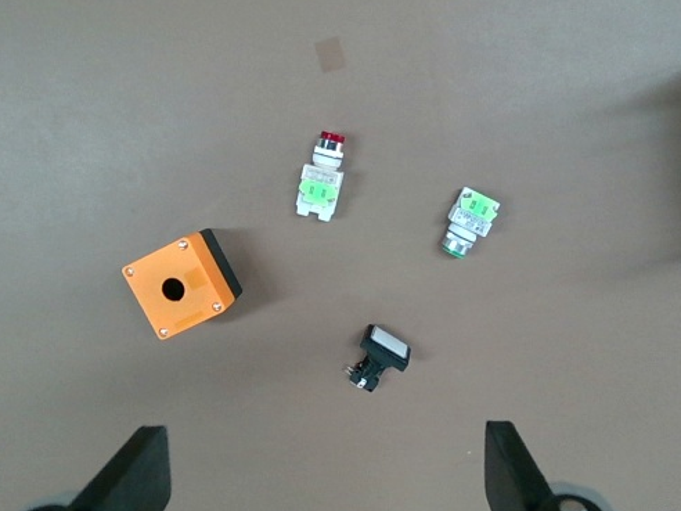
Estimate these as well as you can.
measured depth of point (103, 360) (millimeters)	590
depth to point (350, 67) (millimeters)	507
depth diff point (215, 309) - point (572, 499) (millimeters)	392
